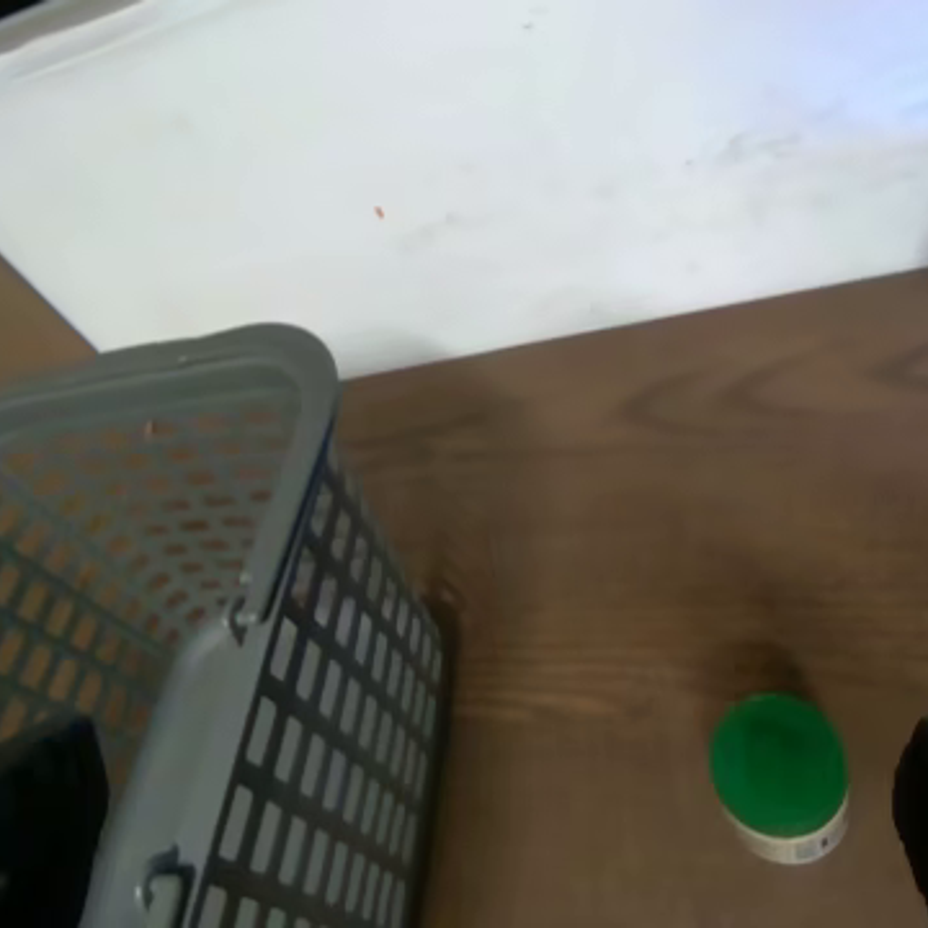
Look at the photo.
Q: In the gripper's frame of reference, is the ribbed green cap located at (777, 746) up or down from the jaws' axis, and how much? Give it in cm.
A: Down: 23.6 centimeters.
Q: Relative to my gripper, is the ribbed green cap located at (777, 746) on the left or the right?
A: Right.
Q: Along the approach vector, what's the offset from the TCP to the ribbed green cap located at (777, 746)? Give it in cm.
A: ~24.1 centimeters.
